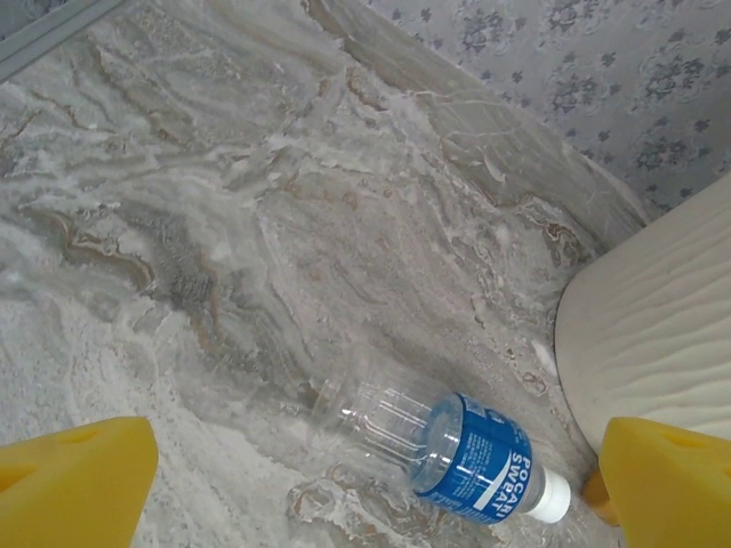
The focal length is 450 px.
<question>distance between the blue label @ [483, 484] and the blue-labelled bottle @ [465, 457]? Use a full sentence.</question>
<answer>Measured in 3D, the distance from the blue label @ [483, 484] to the blue-labelled bottle @ [465, 457] is 1.8 cm.</answer>
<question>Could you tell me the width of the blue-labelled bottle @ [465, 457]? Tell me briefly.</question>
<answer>The blue-labelled bottle @ [465, 457] is approximately 6.2 cm in width.</answer>
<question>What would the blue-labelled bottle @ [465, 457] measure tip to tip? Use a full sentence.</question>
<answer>Judging from the image, the blue-labelled bottle @ [465, 457] is about 16.4 cm long.</answer>
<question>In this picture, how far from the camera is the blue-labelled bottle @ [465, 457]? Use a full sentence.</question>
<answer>The image puts the blue-labelled bottle @ [465, 457] at a depth of 23.6 cm.</answer>
